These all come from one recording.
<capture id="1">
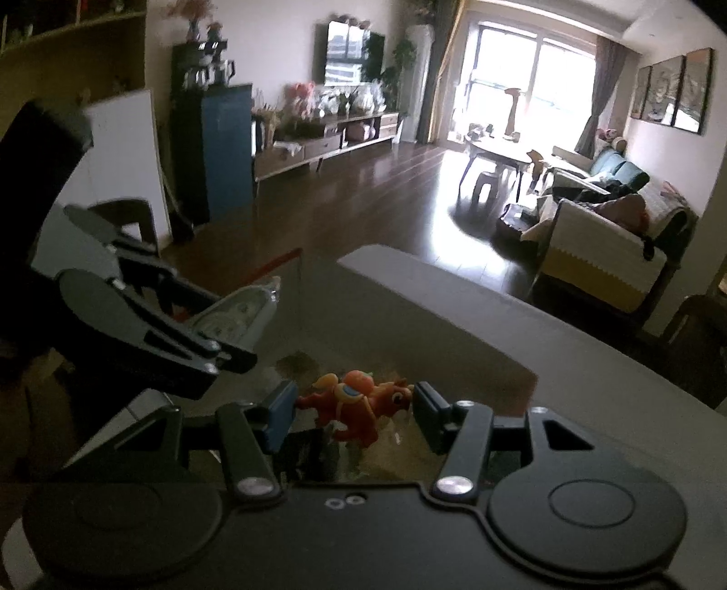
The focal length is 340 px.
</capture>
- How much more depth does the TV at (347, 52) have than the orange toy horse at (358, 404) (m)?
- ~2.65 m
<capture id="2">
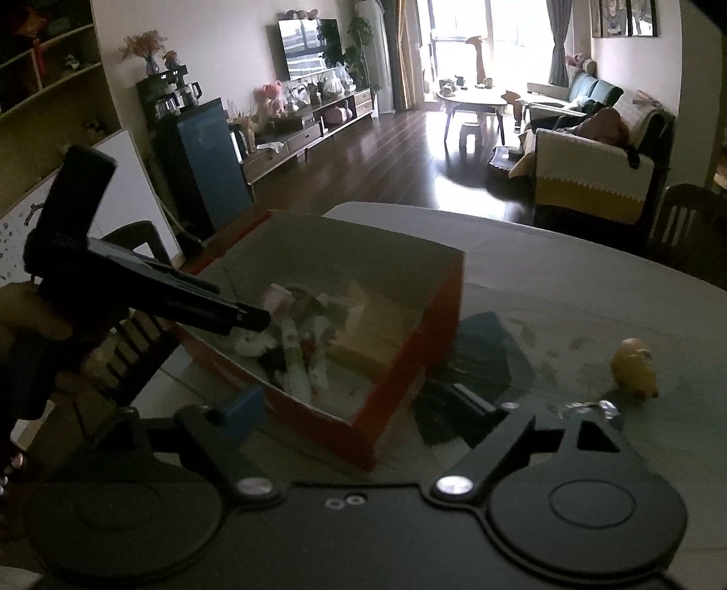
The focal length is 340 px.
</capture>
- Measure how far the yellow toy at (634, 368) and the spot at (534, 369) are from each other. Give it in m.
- ~0.12 m
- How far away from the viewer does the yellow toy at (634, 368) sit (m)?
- ~0.27 m
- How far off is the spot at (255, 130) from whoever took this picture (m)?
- ~2.50 m
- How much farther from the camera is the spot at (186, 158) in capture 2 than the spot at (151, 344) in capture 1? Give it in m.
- 1.67 m
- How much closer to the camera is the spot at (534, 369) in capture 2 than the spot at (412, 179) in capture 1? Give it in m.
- 2.78 m
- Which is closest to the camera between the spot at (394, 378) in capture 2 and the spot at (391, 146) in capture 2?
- the spot at (394, 378) in capture 2
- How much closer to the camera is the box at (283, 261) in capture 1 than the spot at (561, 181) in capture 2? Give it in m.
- 1.14 m
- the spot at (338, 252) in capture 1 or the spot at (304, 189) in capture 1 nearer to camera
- the spot at (338, 252) in capture 1
